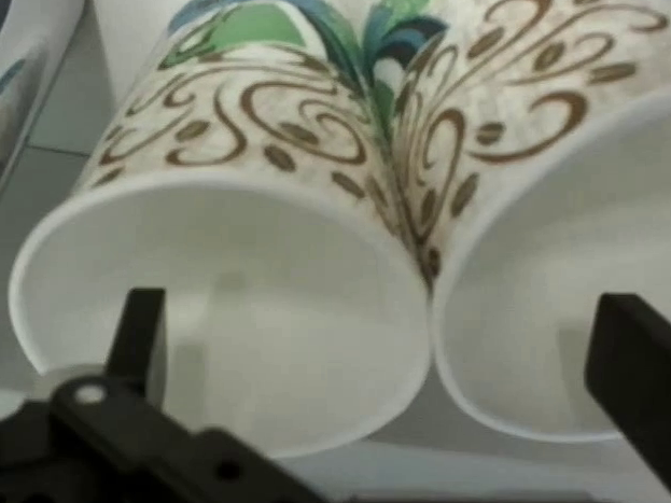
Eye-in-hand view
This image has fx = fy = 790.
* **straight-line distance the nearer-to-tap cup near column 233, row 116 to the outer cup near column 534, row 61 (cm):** 6
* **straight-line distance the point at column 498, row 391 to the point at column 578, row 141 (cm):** 6
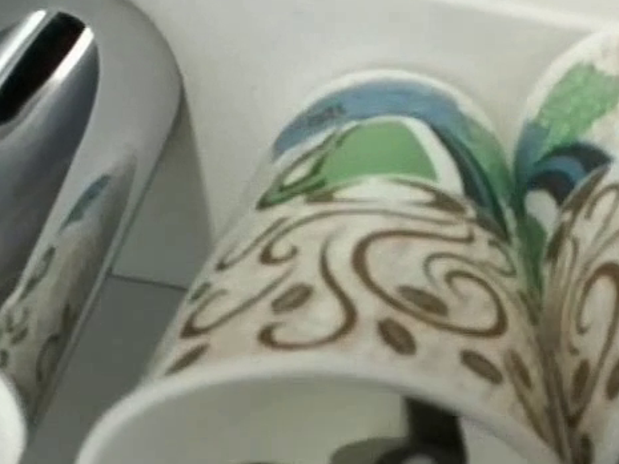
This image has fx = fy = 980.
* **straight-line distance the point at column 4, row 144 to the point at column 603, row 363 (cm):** 12
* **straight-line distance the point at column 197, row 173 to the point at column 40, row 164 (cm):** 7
